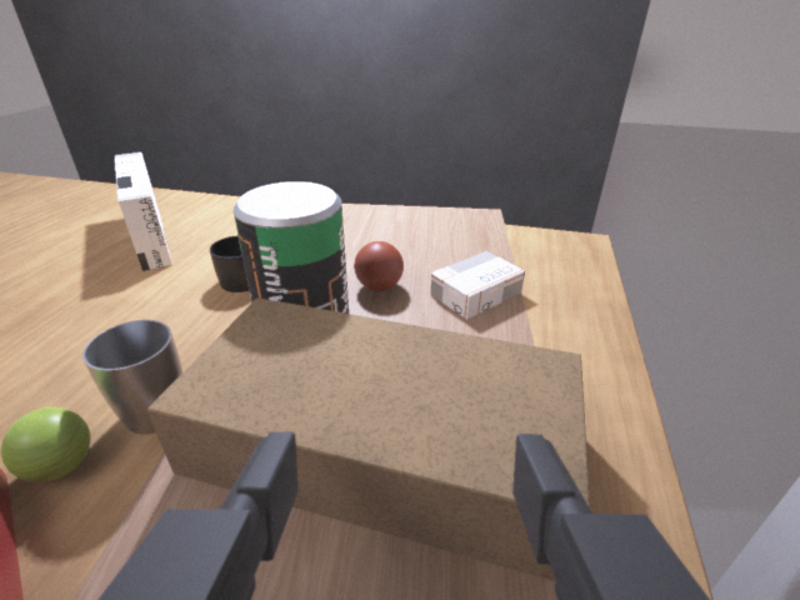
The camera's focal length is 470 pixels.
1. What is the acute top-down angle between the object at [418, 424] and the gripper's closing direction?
15°
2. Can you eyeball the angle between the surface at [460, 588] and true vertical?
90°
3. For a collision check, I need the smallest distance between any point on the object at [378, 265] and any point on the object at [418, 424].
9.4 centimeters
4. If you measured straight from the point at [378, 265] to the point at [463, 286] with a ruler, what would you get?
7.4 centimeters
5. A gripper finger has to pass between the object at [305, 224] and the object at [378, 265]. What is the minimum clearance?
2.5 centimeters
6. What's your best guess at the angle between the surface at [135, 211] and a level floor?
90°
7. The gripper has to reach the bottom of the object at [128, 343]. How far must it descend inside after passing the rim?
5.3 centimeters
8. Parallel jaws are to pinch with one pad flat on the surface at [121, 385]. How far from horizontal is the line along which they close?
1°
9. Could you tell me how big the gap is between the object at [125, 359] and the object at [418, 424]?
1.8 centimeters
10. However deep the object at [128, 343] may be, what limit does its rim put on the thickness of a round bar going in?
4.4 centimeters
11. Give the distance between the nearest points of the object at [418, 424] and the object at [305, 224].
0.5 centimeters
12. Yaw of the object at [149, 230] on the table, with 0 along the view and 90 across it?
28°
